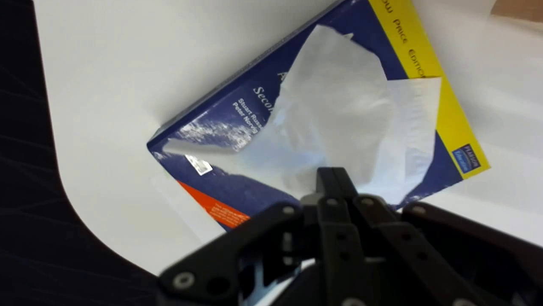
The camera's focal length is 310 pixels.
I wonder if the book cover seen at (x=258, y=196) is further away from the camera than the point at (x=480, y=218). no
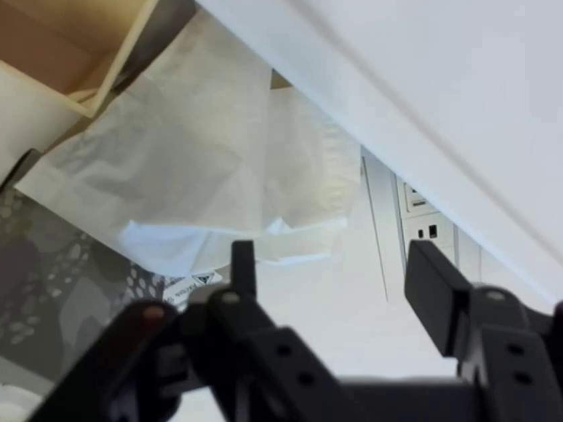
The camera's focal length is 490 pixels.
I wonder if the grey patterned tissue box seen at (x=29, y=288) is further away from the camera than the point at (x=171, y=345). yes
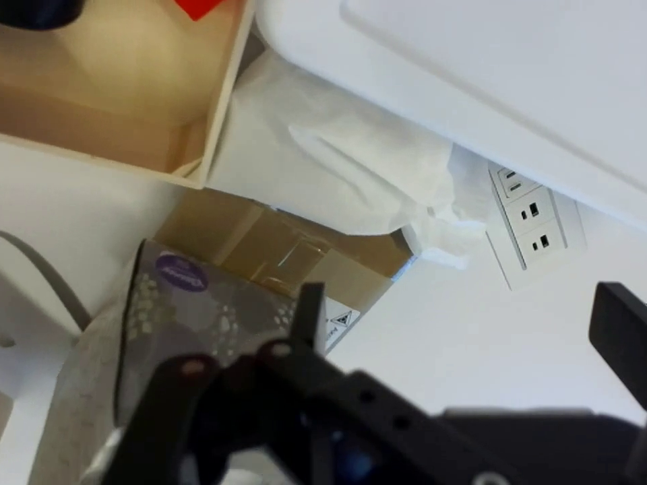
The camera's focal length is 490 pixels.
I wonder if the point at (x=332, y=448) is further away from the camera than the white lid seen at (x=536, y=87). no
